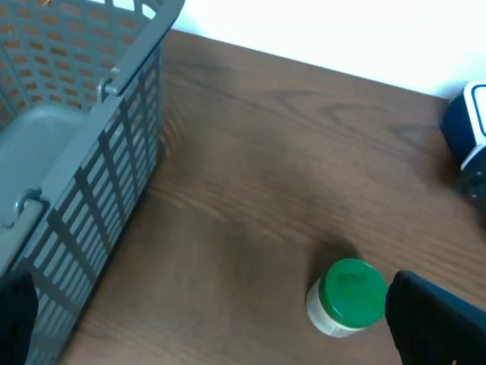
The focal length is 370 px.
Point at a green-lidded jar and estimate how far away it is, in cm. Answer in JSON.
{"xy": [346, 295], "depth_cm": 37.2}
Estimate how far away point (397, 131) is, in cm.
59.6
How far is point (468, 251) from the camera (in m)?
0.486
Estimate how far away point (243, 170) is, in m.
0.549
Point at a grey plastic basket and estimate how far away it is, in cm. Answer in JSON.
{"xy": [2, 43], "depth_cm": 46.2}
